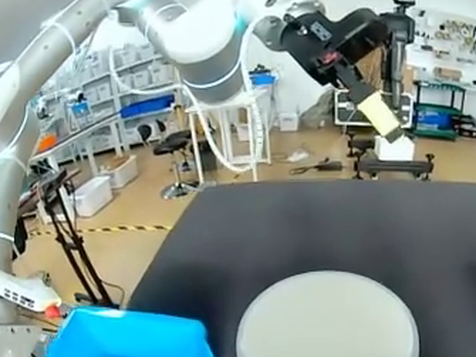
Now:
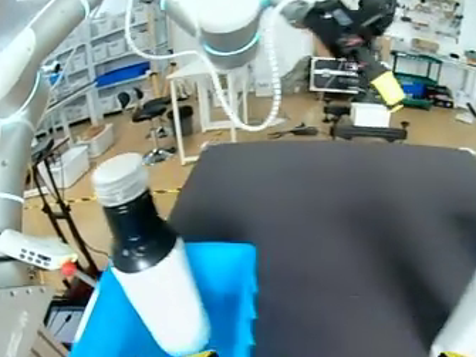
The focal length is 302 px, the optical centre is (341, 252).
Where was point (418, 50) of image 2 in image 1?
[441, 79]
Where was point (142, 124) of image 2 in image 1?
[164, 157]
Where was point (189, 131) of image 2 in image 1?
[213, 165]
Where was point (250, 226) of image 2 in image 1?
[230, 284]
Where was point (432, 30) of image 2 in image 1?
[454, 57]
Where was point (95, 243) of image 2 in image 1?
[108, 276]
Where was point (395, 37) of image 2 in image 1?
[417, 67]
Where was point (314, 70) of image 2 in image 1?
[338, 103]
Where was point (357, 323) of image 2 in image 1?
out of view
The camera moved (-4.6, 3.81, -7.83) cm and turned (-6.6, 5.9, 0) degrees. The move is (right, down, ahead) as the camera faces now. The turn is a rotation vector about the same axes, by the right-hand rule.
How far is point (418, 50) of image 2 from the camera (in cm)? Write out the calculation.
Match in image 1: (441, 79)
Lens distortion: too large to triangulate
Depth by eye ~ 347.2 cm
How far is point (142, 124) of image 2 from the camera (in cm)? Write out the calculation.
Match in image 1: (164, 157)
Lens distortion: too large to triangulate
Depth by eye ~ 265.8 cm
